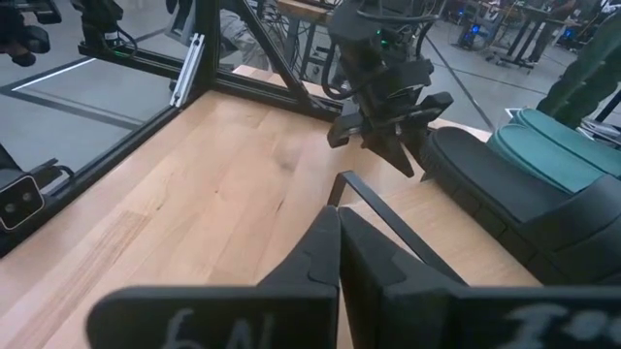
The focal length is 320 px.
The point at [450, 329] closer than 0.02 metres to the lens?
Nope
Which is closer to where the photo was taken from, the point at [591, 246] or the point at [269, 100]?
The point at [591, 246]
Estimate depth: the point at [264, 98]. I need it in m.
Around 0.669 metres
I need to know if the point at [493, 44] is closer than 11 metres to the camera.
Yep
